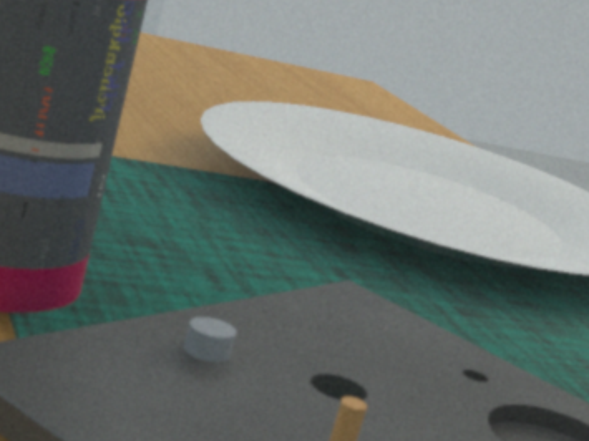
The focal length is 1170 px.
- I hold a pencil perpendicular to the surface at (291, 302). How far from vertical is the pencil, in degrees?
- 0°
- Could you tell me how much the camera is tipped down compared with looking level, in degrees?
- 16°
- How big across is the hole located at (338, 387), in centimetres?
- 1.8 cm
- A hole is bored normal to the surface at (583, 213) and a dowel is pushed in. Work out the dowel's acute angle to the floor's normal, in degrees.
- 15°
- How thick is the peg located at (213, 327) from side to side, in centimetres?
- 1.4 cm
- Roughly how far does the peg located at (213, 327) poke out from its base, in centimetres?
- 0.8 cm
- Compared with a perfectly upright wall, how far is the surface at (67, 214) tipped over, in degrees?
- 0°
